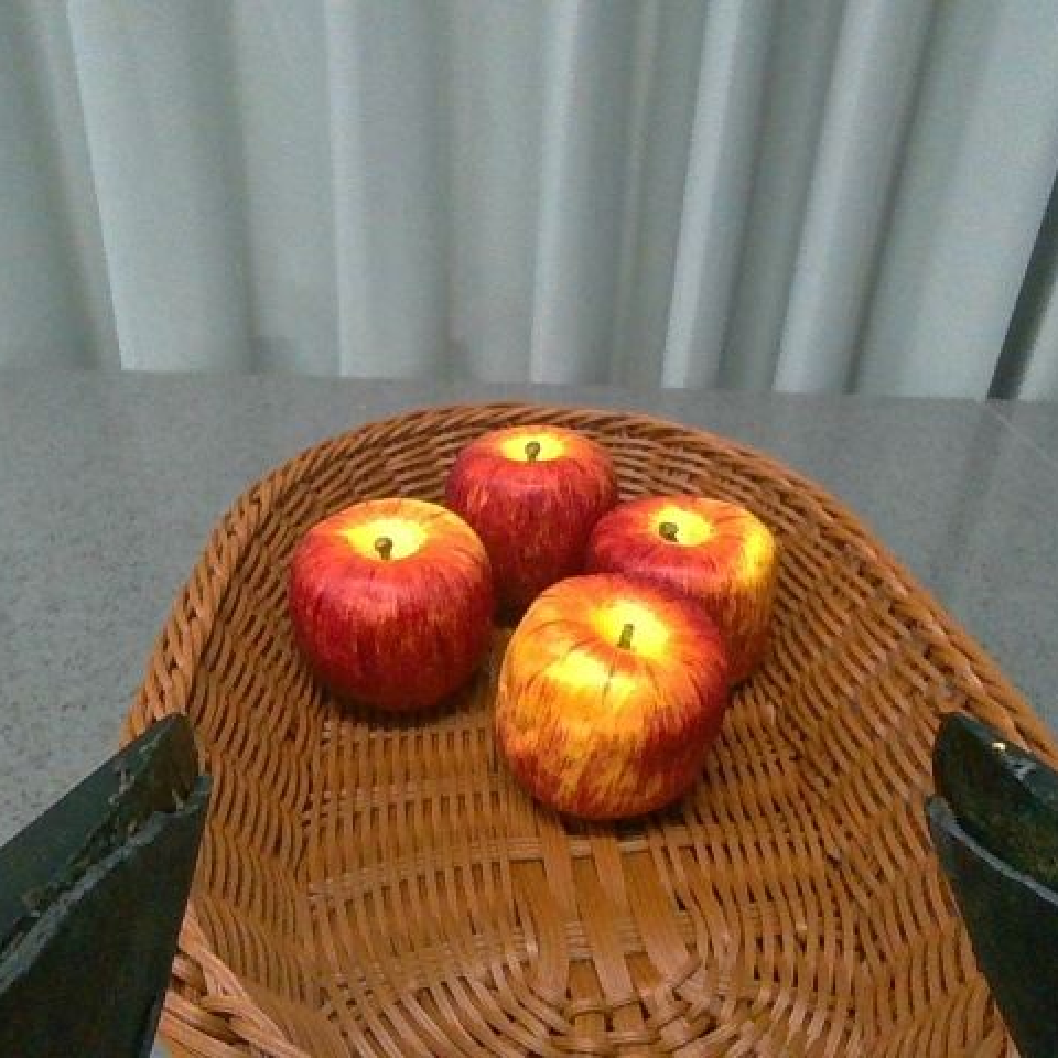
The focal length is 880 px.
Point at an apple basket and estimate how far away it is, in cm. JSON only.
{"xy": [391, 902], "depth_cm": 24.4}
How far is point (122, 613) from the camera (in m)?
0.384
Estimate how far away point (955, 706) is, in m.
0.249
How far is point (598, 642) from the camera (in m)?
0.251
